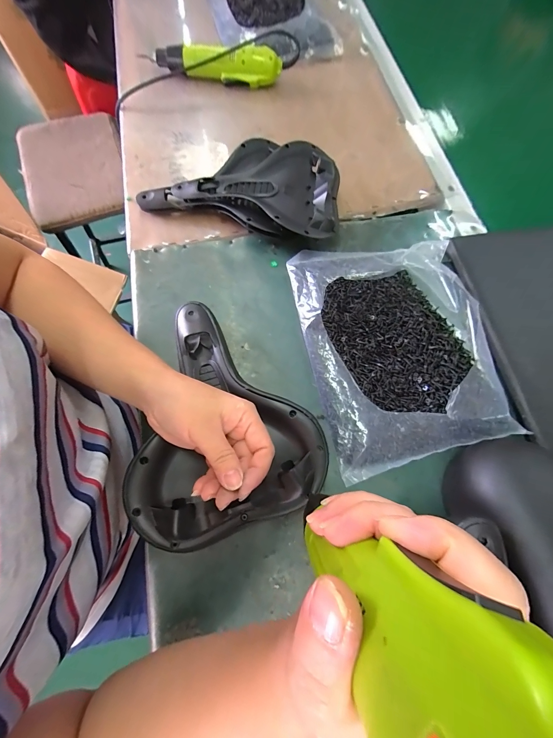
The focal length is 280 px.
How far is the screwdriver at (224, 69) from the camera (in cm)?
52.0
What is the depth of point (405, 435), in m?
0.337
